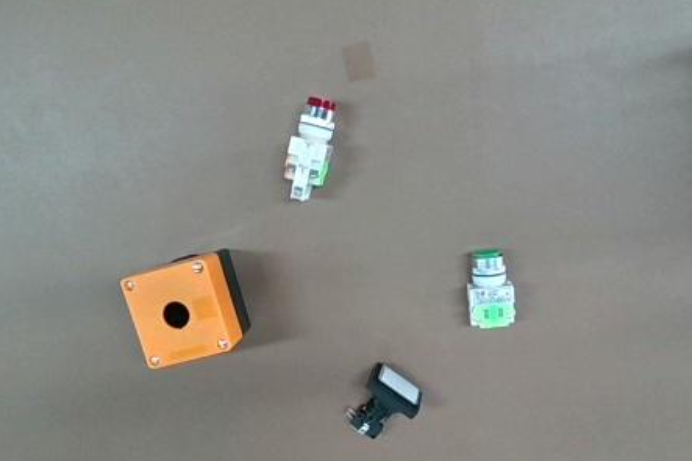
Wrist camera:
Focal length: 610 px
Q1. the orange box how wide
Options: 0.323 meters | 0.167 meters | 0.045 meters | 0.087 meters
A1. 0.087 meters

